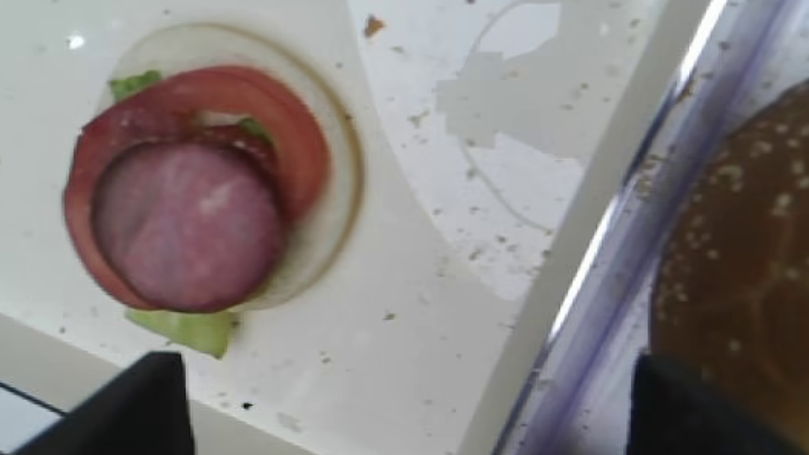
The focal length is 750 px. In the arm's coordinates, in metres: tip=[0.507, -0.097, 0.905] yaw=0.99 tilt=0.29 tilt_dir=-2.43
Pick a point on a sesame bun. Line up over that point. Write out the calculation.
Sesame bun: pixel (791, 275)
Going straight down, the gripper lands at: (519, 192)
Error right in the image ≈ 0.062 m
Error up in the image ≈ 0.012 m, ignoring height (the point only appears below the landing spot because of the viewpoint)
Image right, in the arm's axes = (cos(yaw), sin(yaw)) = (cos(0.99), sin(0.99)) = (0.549, 0.836)
Image up, in the arm's axes = (-sin(yaw), cos(yaw)) = (-0.836, 0.549)
Move = error right × image right + error up × image up = 0.062 × (0.549, 0.836) + 0.012 × (-0.836, 0.549) = (0.024, 0.058) m
Target = tip + move = (0.507, -0.097) + (0.024, 0.058) = (0.531, -0.039) m
Length of the move = √(0.024² + 0.058²) = 0.063 m
Already lined up (within 0.02 m)? 0.063 ≥ 0.02, so no
